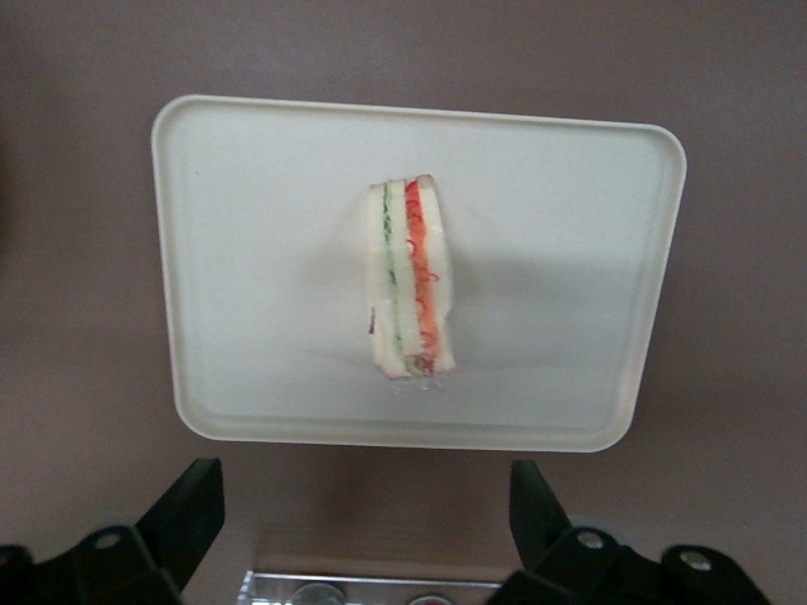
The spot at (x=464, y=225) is 0 mm above the table.
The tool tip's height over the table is 227 mm.
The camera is 368 mm above the table.
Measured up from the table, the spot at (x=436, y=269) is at 32 mm.
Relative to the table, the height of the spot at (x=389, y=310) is 42 mm.
